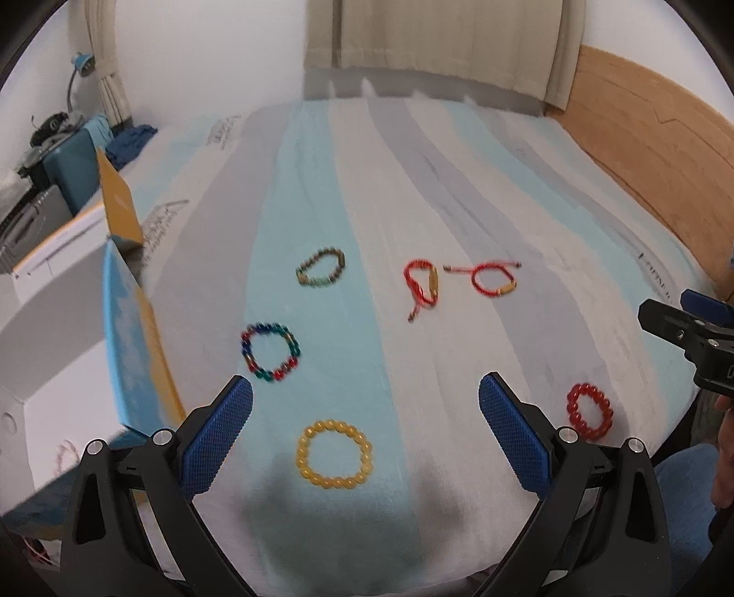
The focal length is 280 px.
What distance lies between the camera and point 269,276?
33.5 cm

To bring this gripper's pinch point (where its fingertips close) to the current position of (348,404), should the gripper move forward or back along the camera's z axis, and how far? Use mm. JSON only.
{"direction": "forward", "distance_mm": 112}

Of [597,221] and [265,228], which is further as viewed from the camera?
[597,221]

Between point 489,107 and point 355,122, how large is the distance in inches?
30.16

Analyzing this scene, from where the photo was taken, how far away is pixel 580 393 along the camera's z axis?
243mm

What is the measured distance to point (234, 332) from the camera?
0.920ft

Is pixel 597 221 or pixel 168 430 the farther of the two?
pixel 597 221

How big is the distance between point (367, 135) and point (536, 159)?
57.3 centimetres

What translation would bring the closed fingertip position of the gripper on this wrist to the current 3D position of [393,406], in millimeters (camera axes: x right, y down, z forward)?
(26, 59, 112)

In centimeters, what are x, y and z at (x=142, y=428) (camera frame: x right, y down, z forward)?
(-13.4, 7.6, 11.7)

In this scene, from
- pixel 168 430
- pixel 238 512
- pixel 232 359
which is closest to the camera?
pixel 168 430

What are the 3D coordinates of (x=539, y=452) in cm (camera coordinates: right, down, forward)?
(4.9, 4.3, 6.0)

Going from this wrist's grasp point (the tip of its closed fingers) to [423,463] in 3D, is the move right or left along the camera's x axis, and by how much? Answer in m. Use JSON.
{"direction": "right", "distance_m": 0.050}

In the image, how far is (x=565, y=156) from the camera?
2.566 ft

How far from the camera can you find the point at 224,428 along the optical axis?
0.084 meters

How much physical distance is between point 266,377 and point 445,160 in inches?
24.83

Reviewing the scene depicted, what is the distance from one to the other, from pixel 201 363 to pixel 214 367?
0.017 m

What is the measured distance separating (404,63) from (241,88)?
0.655 m

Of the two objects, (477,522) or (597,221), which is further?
(597,221)

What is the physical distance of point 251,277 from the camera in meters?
0.333

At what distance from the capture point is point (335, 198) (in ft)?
1.541

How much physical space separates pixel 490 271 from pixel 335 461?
298 mm

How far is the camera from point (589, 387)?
245 mm

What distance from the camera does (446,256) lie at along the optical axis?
36.8 cm

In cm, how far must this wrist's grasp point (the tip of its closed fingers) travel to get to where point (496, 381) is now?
6.1

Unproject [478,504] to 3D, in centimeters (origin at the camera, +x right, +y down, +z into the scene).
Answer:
(9.7, 17.4, 18.3)

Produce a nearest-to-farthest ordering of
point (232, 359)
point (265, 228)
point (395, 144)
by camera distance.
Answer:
point (232, 359)
point (265, 228)
point (395, 144)
